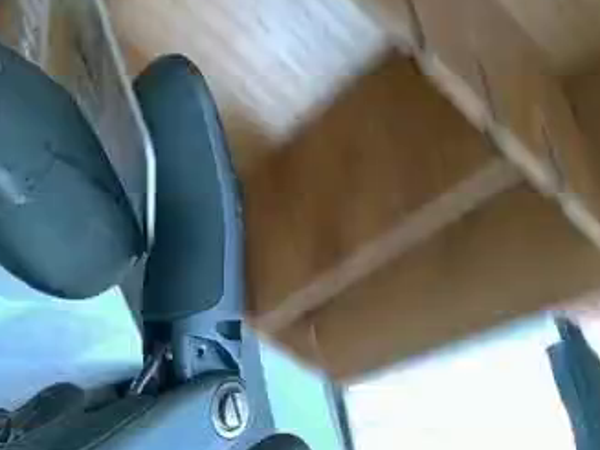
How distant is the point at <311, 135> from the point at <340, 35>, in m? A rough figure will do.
Just about 0.03 m.

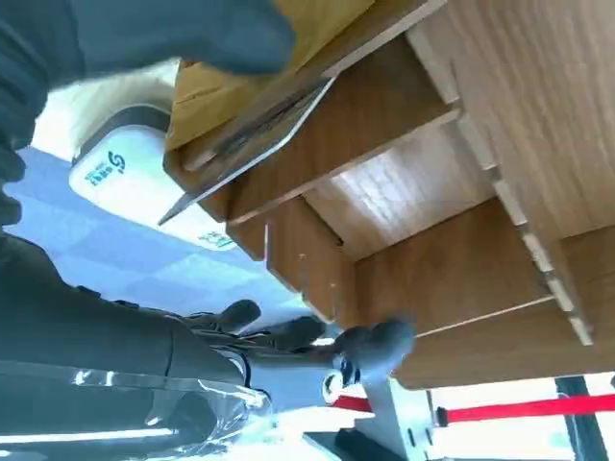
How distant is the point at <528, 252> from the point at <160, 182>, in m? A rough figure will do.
Just about 0.19 m.

